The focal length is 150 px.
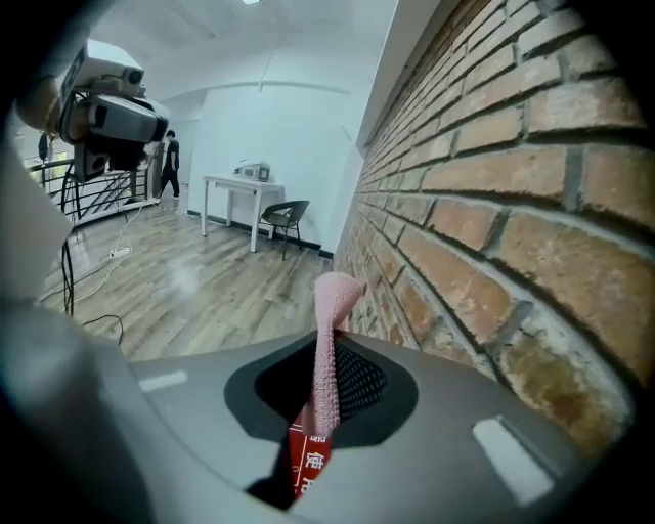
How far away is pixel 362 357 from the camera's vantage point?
69 millimetres

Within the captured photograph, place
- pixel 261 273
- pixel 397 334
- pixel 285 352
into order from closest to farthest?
pixel 285 352 < pixel 397 334 < pixel 261 273

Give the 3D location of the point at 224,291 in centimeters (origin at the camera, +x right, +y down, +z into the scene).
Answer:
(-77.1, 24.9, 101.4)

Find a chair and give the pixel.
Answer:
(290, 212)

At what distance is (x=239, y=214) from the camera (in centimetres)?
203.1

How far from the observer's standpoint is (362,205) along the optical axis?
86.3 cm

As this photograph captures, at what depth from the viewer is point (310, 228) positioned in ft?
6.607

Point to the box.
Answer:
[306, 464]

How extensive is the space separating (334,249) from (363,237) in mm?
1397

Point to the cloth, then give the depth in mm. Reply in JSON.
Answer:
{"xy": [329, 344], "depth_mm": 91}

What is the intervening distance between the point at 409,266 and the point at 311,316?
965 millimetres

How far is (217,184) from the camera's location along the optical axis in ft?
4.552

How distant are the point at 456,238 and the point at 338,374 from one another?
6.84 inches

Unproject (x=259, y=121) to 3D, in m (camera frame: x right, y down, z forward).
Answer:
(-0.888, -1.779, 1.511)

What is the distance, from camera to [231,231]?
197.4 centimetres

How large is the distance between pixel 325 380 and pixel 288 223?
1.645m

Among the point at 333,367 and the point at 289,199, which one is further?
the point at 289,199

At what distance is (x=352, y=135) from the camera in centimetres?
150.1

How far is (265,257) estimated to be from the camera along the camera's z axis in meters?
1.621

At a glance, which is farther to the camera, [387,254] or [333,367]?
[387,254]
